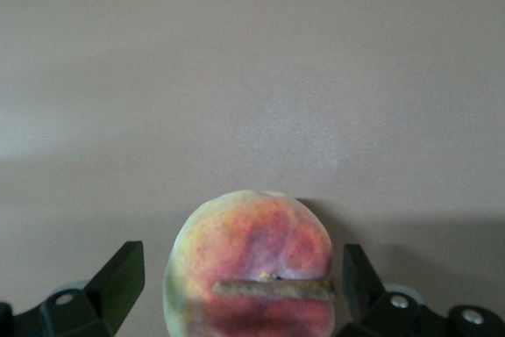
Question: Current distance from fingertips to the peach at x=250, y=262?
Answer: 3.5 cm.

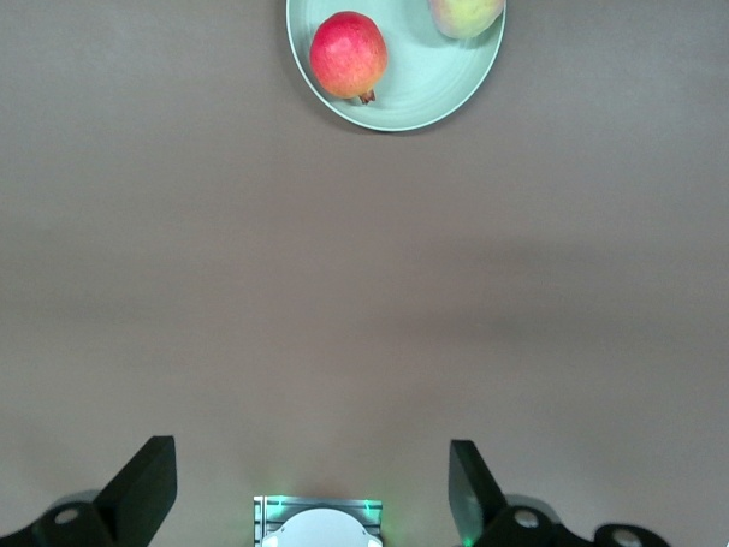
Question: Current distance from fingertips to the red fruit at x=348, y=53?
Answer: 39.2 cm.

